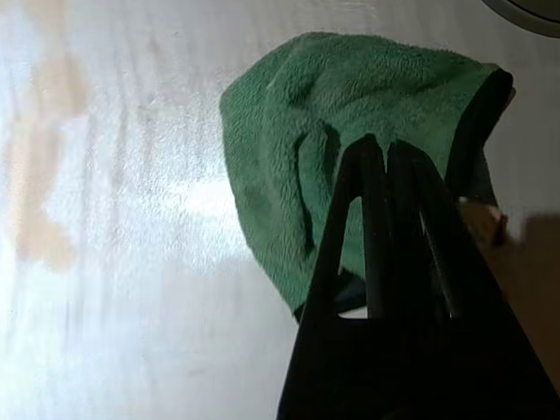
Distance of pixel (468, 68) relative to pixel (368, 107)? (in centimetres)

About 6.1 centimetres, straight-line.

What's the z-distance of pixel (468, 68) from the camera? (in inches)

It's about 10.4 inches away.

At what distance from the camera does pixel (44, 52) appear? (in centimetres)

33.3 centimetres, roughly.

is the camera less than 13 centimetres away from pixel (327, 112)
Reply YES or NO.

NO

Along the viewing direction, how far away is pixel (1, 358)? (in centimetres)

Looks like 32.8 centimetres.

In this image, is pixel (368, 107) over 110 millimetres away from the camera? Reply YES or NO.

YES

